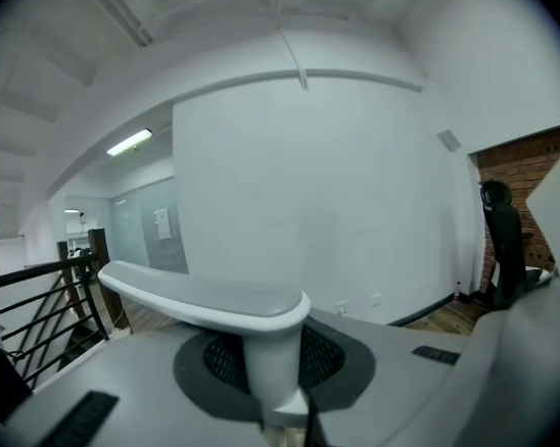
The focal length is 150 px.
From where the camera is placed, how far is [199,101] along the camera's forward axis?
0.902 metres

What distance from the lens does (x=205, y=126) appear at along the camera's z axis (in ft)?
3.000

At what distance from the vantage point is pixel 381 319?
98.1cm

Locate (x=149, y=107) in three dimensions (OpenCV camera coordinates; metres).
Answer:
(-1.025, -0.962, 0.829)

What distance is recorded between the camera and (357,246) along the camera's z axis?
0.962 metres

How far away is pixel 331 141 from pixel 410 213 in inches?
30.42

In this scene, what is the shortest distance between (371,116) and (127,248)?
16.247 feet

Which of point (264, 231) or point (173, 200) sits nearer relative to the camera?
point (264, 231)

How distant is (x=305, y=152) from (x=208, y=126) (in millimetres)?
689

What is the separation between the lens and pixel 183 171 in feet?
3.024

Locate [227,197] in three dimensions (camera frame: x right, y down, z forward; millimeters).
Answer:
(-331, -168, 935)

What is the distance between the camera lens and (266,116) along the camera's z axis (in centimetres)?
92.6

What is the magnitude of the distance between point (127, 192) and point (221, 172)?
3694mm

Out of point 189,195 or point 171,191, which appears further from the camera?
point 171,191

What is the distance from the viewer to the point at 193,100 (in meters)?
0.899

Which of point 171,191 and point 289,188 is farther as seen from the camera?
point 171,191

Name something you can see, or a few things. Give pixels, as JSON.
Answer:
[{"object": "dustpan handle", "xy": [262, 329]}]

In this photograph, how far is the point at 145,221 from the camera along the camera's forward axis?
9.029 ft
